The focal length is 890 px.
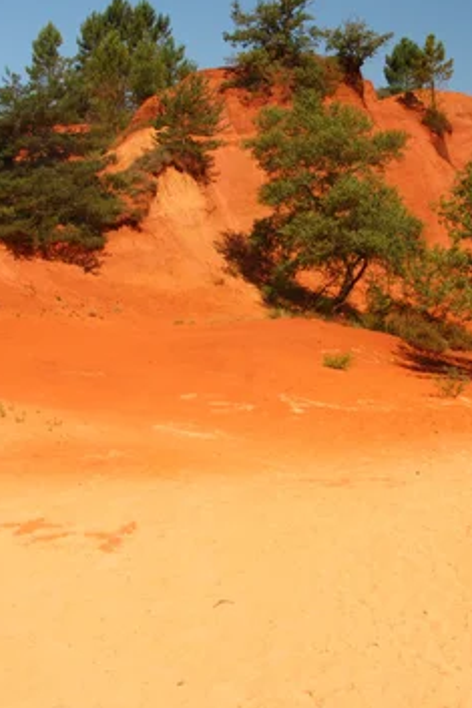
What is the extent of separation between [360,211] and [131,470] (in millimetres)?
16229

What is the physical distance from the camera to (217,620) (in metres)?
5.54

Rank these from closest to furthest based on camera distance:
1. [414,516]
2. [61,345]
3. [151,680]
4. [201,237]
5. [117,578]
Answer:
[151,680] < [117,578] < [414,516] < [61,345] < [201,237]

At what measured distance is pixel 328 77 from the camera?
119 feet

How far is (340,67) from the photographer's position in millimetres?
37475

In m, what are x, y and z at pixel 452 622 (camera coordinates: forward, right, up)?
(5.46, 1.35, -1.68)

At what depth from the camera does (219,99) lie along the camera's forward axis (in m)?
34.8

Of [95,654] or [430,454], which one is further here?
[430,454]

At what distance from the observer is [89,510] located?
761 cm

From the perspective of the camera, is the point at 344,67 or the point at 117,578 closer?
the point at 117,578

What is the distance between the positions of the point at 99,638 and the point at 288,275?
21530 millimetres

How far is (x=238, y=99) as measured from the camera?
1401 inches

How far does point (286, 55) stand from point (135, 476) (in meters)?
30.9

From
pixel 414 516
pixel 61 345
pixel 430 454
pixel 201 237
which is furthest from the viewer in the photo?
pixel 201 237

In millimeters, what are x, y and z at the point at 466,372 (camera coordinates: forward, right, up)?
(17492, 4612, -360)

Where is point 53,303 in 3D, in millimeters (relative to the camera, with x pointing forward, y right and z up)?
(22550, -4592, 1266)

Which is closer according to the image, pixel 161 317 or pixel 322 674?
pixel 322 674

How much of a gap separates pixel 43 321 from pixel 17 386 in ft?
22.3

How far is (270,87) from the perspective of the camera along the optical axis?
35.9 meters

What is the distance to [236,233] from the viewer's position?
29.2 m

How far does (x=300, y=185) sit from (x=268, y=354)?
9.51 m

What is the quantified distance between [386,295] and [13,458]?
656 inches

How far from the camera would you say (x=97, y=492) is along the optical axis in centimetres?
825
